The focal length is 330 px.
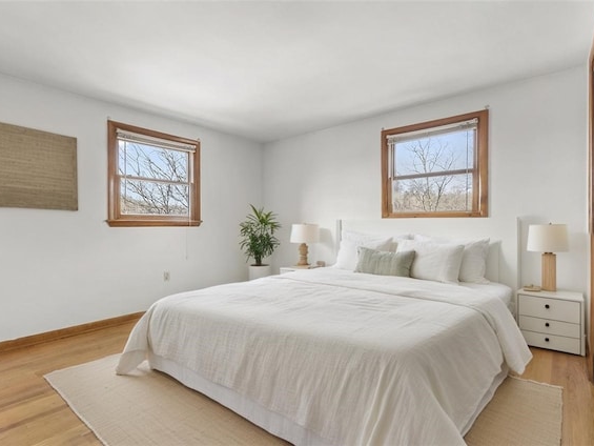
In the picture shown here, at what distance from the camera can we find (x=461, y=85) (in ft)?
10.8

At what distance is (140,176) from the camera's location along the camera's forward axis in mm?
4021

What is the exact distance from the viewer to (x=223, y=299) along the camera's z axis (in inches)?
90.6

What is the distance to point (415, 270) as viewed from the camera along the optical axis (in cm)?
312

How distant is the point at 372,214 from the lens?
4228 millimetres

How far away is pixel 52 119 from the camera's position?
3.27 meters

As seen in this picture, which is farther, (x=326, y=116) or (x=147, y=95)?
(x=326, y=116)

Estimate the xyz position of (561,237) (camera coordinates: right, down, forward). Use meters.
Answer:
(2.22, 0.12, 2.78)

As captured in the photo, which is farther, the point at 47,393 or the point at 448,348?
the point at 47,393

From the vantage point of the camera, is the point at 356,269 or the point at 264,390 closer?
the point at 264,390

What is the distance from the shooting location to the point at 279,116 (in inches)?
165

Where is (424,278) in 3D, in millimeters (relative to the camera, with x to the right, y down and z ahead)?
(1168, 507, 3051)

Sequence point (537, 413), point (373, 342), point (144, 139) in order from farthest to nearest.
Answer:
point (144, 139), point (537, 413), point (373, 342)

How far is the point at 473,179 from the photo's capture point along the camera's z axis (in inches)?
138

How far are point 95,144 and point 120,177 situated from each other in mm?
426

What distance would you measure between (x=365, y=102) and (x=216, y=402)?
3.25 m

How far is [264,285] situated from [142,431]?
1.29 metres

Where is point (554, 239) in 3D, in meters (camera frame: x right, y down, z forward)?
(2.16, 0.14, 2.79)

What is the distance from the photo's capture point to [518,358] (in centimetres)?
211

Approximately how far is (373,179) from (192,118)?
8.01ft

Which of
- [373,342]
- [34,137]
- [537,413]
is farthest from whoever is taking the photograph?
[34,137]

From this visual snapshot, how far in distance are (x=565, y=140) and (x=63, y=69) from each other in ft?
14.7

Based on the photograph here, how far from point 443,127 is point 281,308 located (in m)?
2.84
